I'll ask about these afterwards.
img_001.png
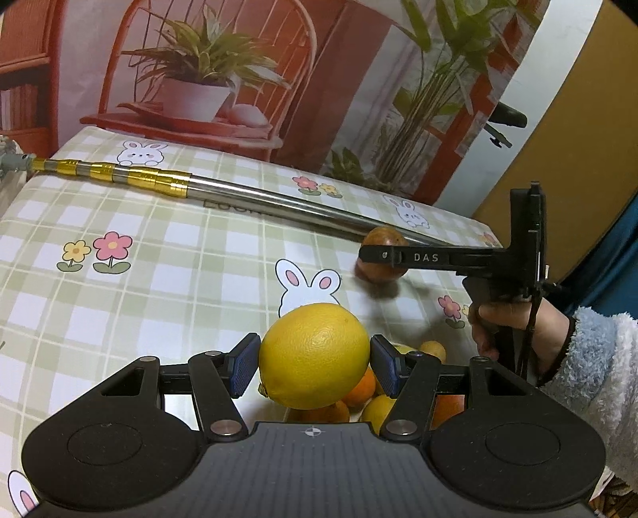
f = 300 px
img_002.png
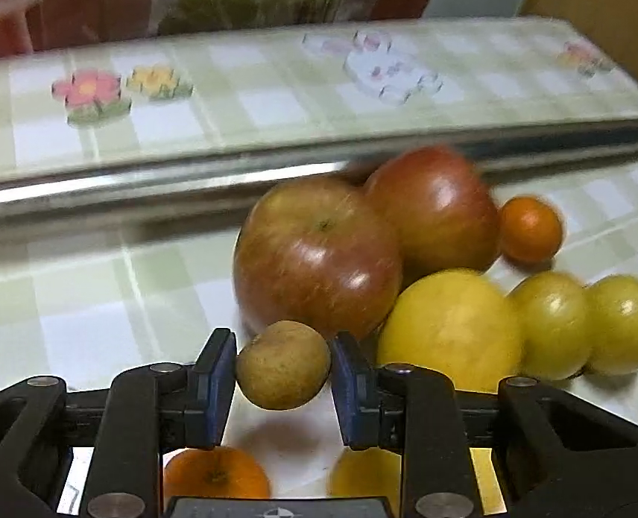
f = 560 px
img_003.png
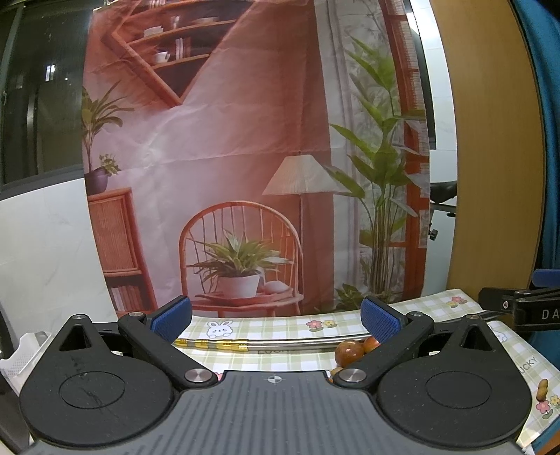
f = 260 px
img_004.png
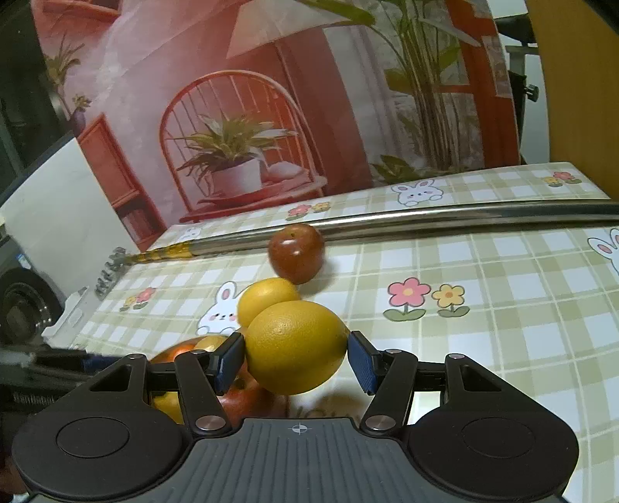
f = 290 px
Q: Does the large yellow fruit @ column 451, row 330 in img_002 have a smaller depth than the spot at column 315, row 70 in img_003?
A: Yes.
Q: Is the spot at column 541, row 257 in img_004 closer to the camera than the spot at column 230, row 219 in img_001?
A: Yes.
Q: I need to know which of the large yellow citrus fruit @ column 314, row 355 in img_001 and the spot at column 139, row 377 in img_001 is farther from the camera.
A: The large yellow citrus fruit @ column 314, row 355 in img_001.
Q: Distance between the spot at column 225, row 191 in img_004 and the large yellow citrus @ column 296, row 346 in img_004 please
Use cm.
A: Approximately 70.9 centimeters.
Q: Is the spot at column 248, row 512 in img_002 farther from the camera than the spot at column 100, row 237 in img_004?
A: No.
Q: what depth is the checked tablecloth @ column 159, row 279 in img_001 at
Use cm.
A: Approximately 23.8 centimeters.
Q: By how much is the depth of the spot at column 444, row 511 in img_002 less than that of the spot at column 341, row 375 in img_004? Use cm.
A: 15.6 centimeters.
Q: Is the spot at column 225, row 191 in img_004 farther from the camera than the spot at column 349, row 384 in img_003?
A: Yes.
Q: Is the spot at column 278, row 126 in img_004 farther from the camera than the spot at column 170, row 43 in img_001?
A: Yes.
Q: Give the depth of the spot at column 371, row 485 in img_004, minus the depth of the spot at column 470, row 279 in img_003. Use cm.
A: -63.1 centimeters.
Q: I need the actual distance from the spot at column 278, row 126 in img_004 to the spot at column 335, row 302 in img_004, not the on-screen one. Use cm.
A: Approximately 49.9 centimeters.
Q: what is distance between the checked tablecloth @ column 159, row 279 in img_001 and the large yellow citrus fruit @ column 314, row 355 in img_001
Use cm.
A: Approximately 18.1 centimeters.
